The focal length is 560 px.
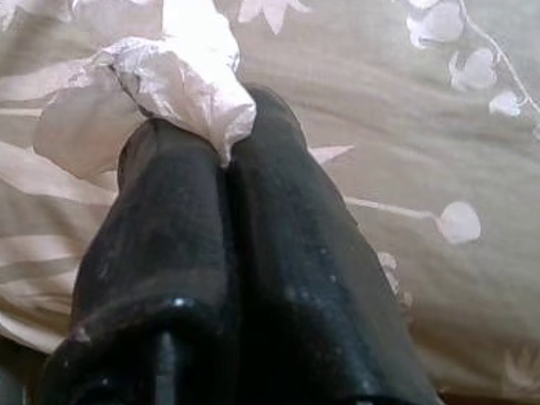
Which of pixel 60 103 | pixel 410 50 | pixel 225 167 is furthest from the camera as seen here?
pixel 410 50

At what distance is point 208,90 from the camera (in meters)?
0.073

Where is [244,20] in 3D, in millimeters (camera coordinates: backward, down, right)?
(-261, -86, -13)

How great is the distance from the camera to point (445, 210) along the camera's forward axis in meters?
0.287

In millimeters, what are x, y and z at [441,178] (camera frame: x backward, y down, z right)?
(-287, -12, 82)

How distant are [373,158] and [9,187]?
0.558 ft

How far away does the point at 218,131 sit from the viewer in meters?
0.073

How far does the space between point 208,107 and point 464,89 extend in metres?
0.244

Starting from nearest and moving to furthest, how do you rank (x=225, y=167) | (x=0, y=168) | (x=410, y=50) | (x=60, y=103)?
(x=225, y=167)
(x=60, y=103)
(x=0, y=168)
(x=410, y=50)

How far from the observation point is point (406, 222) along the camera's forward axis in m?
0.283

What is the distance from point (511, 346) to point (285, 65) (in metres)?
0.188

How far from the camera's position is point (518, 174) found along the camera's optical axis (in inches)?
11.70

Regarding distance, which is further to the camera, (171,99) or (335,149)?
(335,149)

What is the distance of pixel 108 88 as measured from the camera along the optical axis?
84mm

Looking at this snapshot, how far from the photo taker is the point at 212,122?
0.073 metres

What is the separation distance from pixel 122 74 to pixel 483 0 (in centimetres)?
26.1

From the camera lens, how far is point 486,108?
0.292 meters

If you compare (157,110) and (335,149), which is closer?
(157,110)

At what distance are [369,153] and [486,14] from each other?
0.095 meters

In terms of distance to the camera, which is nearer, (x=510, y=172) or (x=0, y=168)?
(x=0, y=168)

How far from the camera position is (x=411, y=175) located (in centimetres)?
28.3

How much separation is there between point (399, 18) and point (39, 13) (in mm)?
171

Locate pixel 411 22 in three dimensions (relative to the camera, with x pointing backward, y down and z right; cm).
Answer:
(-28.2, -8.8, 6.9)
